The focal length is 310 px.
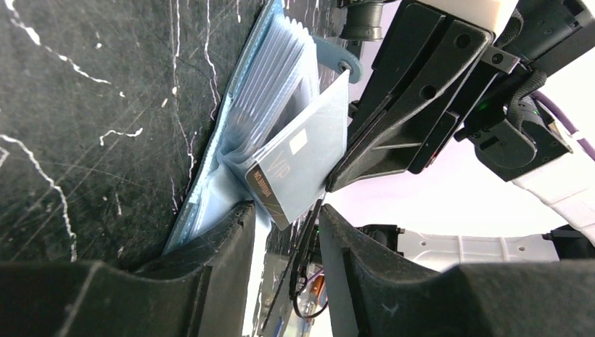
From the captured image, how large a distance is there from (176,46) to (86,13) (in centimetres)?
2.9

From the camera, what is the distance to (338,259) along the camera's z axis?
0.299 feet

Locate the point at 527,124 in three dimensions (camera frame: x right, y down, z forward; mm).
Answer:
(187, -36, 256)

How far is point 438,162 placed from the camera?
2.319 feet

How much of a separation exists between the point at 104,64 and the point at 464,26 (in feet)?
0.589

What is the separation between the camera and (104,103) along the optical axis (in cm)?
6.4

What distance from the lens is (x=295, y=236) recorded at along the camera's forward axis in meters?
0.385

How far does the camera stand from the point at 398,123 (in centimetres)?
18.5

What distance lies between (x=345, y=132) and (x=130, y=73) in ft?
0.369

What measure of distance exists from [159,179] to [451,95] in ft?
0.579

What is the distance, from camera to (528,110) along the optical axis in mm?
260

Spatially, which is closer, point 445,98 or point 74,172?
point 74,172

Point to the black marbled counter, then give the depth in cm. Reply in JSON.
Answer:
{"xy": [83, 139], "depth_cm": 6.0}

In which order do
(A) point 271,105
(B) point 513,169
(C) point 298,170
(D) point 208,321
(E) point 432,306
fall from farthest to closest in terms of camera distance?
1. (B) point 513,169
2. (C) point 298,170
3. (A) point 271,105
4. (D) point 208,321
5. (E) point 432,306

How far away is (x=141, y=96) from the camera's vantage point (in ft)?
0.243

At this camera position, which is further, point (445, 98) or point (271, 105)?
point (445, 98)

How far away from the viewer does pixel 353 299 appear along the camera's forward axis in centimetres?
7.0

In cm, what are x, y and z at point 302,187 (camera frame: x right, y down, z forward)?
(0.2, 1.0, 15.8)
